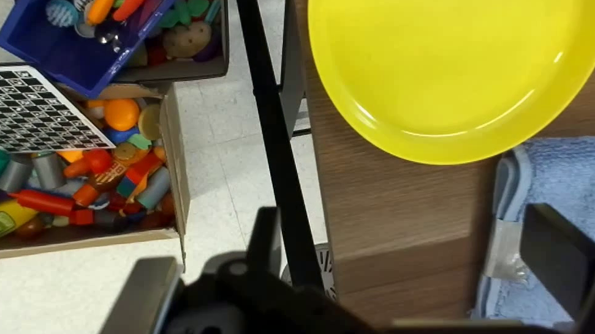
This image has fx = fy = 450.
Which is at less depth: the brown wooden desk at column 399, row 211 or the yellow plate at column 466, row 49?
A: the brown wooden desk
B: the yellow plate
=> B
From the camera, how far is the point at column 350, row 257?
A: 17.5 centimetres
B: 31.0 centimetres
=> B
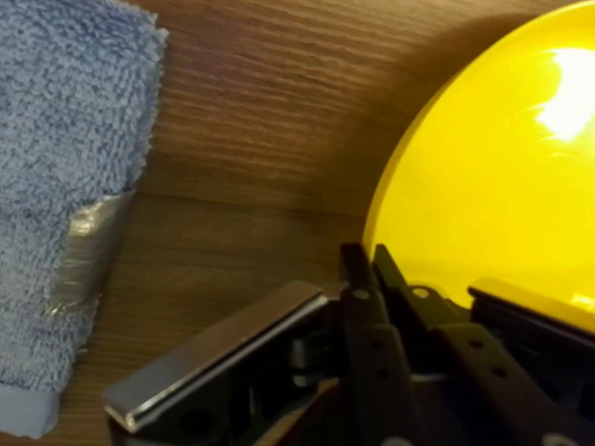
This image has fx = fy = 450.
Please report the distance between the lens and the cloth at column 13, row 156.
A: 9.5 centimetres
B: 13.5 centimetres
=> B
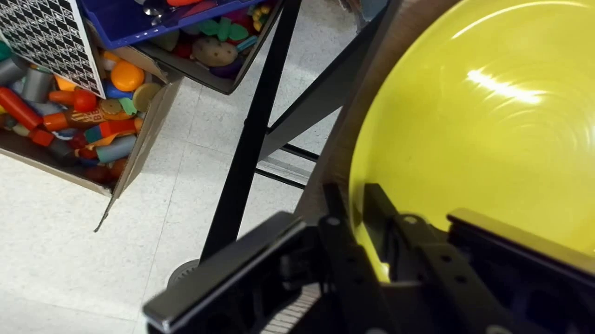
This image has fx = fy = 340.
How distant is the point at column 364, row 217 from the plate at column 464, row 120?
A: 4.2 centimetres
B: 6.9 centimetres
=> B
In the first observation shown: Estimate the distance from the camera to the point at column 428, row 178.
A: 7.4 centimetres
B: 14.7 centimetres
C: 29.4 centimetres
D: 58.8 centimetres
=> C
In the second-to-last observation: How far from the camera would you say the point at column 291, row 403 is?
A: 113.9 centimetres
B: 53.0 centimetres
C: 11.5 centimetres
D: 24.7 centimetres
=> C
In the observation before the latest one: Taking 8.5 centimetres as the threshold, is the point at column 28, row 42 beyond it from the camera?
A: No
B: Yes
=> B
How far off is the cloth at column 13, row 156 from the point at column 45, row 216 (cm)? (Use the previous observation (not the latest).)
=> 2.2 centimetres.
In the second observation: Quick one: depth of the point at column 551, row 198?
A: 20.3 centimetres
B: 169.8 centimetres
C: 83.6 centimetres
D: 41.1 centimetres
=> A
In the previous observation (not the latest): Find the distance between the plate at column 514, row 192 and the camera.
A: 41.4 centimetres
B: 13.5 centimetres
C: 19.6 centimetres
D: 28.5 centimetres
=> C
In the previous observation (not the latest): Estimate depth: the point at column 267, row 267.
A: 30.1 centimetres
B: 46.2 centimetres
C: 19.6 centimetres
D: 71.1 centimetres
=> C
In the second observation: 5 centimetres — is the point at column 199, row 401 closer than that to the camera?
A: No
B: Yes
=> A
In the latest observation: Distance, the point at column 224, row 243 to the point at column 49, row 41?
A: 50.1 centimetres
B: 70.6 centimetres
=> A
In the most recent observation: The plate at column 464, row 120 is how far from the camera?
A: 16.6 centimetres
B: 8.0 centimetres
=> A
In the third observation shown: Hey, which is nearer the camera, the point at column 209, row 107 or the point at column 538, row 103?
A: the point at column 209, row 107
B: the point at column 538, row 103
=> B
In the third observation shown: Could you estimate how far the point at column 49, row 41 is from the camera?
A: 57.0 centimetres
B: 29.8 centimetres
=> A
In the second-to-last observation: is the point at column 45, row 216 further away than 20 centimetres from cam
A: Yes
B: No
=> B
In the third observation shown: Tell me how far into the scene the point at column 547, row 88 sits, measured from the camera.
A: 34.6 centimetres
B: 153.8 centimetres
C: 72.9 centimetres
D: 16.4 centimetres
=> D
